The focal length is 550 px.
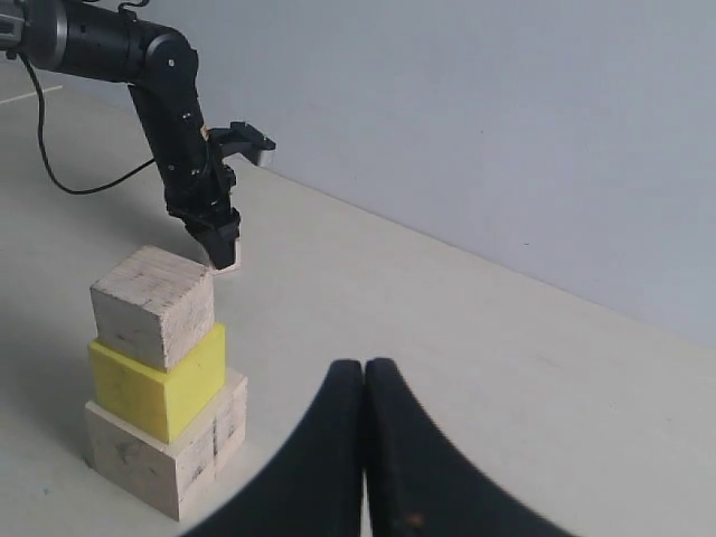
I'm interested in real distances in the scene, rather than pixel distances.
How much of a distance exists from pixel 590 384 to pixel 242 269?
15.72 inches

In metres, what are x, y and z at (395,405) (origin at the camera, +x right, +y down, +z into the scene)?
(0.007, 0.027, 0.094)

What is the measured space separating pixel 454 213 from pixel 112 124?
0.580 meters

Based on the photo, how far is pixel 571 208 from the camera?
25.71 inches

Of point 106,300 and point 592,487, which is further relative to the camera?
point 592,487

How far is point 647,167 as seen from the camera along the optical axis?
0.593 m

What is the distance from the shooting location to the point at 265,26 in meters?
0.753

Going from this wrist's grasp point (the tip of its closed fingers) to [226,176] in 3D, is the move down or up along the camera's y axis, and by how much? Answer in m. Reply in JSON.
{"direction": "up", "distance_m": 0.105}

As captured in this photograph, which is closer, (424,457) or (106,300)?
(424,457)

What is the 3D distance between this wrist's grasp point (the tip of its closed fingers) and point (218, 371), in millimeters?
293

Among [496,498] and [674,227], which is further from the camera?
[674,227]

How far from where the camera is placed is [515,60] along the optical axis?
0.613 meters

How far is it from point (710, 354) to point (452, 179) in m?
0.359

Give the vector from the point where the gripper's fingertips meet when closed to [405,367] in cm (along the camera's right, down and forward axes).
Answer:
(4.8, 8.9, 43.5)

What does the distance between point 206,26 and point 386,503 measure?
84.3 centimetres

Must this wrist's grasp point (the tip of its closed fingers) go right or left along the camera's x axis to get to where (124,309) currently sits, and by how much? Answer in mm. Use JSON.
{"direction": "left", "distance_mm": 134}

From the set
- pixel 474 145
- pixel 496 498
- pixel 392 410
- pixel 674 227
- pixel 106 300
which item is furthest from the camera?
pixel 474 145

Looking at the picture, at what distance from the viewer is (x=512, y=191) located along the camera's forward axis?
680 millimetres

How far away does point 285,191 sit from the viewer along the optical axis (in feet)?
2.666

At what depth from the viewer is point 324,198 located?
813mm

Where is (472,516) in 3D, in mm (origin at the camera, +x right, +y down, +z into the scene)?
(13, 31, 64)

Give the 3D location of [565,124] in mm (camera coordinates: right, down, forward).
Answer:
(232, -135, 616)

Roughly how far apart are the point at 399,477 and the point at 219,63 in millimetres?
832

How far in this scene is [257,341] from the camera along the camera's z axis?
55.7 centimetres

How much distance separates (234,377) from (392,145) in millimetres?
421

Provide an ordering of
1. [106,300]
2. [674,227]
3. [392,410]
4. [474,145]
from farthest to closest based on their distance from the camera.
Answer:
[474,145] → [674,227] → [106,300] → [392,410]

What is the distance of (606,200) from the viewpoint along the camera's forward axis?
0.630 metres
